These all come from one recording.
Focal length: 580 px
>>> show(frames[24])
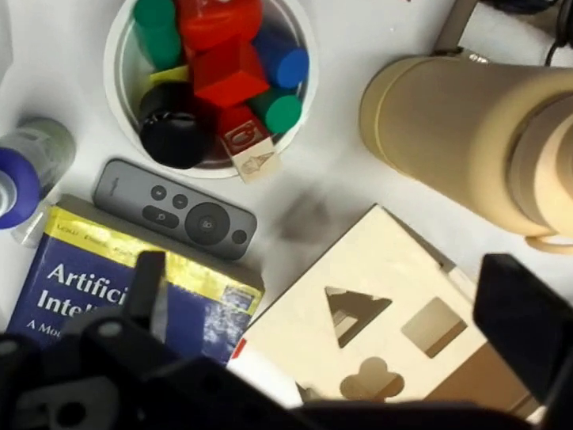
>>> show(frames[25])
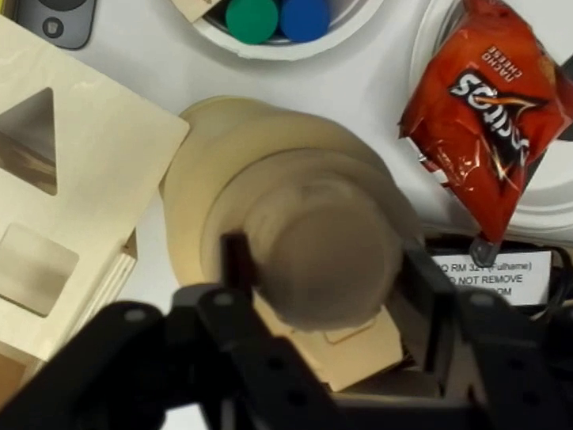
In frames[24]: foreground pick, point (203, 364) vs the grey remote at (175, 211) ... point (203, 364)
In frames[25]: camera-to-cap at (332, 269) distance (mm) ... 161
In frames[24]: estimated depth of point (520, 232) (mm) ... 322
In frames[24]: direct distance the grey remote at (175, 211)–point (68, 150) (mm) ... 102
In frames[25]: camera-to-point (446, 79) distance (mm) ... 374
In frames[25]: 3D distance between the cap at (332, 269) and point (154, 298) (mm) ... 280
